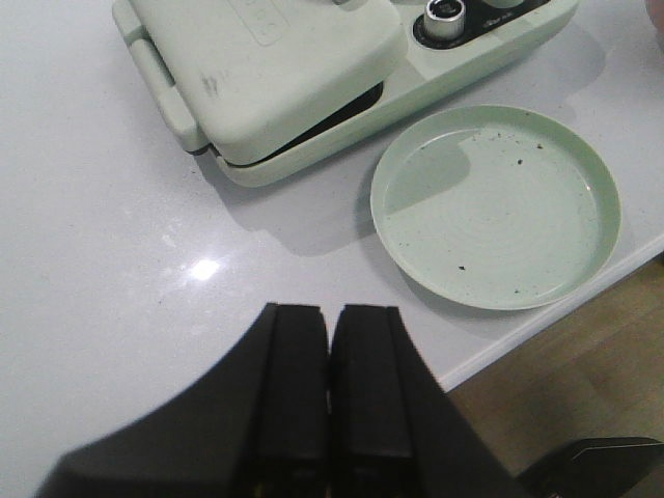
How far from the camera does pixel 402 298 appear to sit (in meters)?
0.380

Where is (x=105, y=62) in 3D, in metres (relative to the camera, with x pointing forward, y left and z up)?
(0.543, 0.241, 0.173)

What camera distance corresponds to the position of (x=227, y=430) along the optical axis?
0.070 metres

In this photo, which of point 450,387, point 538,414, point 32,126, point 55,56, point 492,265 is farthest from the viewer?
point 538,414

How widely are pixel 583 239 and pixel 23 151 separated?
50.2cm

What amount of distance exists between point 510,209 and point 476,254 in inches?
1.96

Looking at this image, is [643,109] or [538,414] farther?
[538,414]

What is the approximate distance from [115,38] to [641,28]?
533mm

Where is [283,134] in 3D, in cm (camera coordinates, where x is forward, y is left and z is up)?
(36.4, 3.5, 6.6)

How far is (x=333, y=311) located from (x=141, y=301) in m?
0.152

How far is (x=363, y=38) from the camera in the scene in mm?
352

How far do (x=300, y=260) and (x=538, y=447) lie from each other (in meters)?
0.823

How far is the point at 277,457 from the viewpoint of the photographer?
2.82 inches

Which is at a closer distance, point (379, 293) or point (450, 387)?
point (450, 387)

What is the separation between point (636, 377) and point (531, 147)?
0.831m

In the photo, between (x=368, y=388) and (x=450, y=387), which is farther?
(x=450, y=387)

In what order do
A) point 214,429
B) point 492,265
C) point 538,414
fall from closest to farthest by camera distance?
point 214,429, point 492,265, point 538,414

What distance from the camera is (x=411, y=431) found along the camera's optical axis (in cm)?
7.5

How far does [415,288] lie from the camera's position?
0.382m

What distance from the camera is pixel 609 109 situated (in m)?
0.439

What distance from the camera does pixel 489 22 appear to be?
42.3 centimetres

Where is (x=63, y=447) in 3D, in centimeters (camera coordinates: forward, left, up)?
(35.2, 18.5, -15.2)

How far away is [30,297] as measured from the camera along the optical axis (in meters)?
0.412
